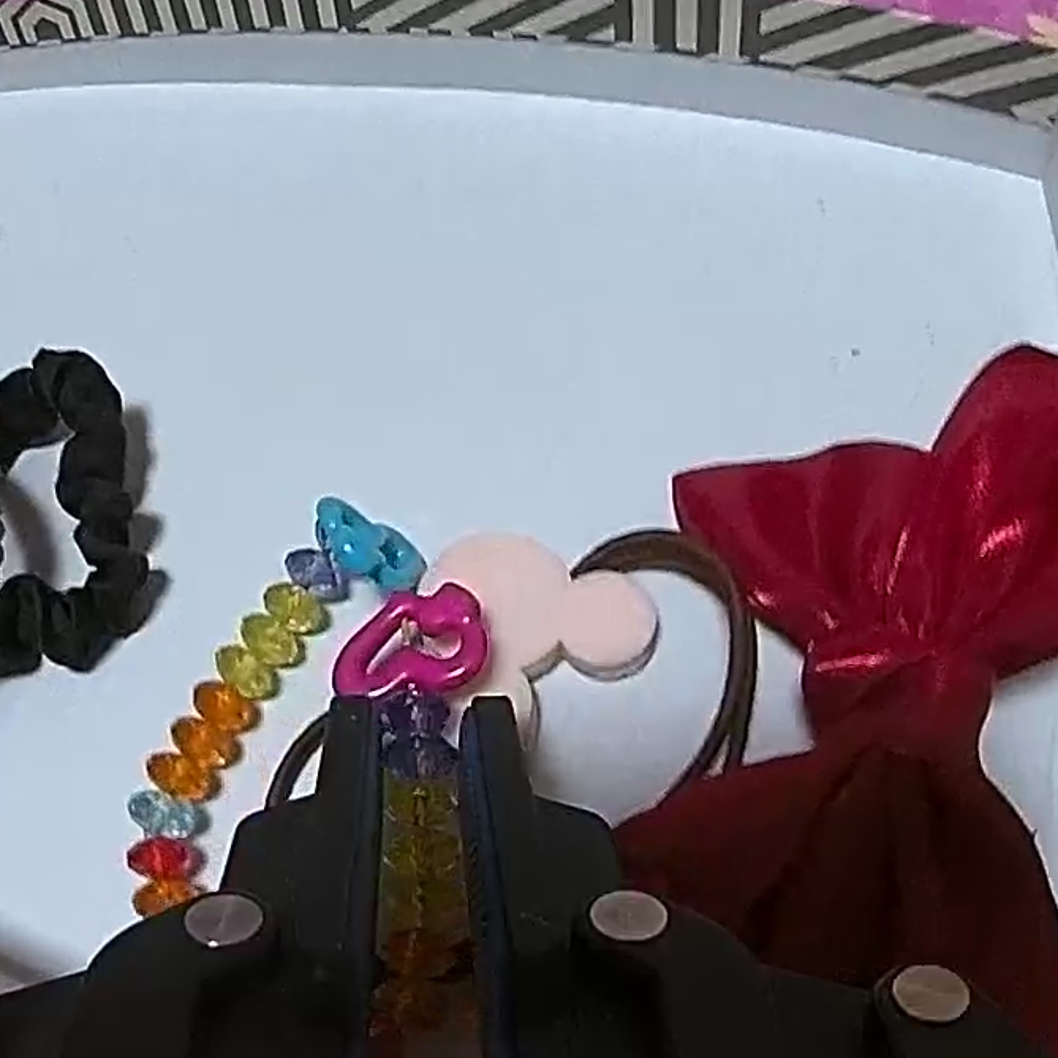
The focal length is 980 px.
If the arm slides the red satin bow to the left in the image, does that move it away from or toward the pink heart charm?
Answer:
Toward.
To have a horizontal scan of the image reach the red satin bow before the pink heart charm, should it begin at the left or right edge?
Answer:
Right.
